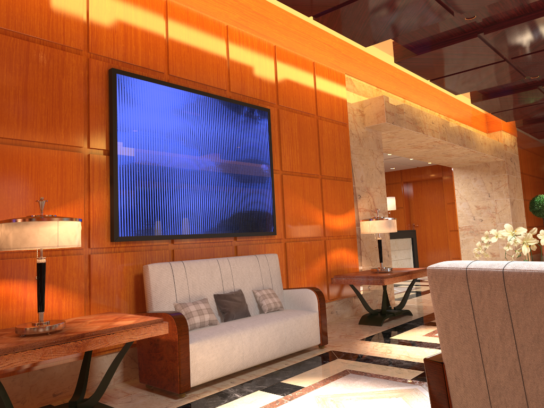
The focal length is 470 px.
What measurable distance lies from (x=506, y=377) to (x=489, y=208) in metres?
11.2

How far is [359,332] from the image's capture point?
5.26m

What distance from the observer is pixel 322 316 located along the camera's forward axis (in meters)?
4.59

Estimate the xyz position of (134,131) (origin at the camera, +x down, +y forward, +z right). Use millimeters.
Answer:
(-461, 4043, -1184)

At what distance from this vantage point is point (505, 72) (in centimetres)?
672

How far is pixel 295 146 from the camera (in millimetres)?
5809

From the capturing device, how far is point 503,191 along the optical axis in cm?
1163

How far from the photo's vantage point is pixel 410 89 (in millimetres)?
8674

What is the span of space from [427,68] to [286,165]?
247 cm

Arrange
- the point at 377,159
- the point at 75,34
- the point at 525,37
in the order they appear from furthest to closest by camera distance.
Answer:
the point at 377,159, the point at 525,37, the point at 75,34

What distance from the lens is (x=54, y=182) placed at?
354 centimetres

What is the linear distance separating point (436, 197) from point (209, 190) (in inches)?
447

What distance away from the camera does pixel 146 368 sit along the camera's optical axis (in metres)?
3.55

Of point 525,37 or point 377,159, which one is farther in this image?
point 377,159

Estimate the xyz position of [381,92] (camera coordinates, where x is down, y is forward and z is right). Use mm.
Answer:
(-1547, 7831, 1825)

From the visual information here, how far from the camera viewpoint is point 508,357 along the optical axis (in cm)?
160

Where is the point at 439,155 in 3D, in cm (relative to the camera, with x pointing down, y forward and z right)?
(-65, 1040, 369)

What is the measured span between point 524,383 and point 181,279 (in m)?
2.88

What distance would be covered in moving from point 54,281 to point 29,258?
25 cm

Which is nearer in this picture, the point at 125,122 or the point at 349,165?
the point at 125,122

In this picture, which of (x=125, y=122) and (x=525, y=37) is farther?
(x=525, y=37)

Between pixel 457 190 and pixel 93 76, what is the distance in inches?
420

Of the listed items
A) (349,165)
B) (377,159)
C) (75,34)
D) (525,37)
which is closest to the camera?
(75,34)
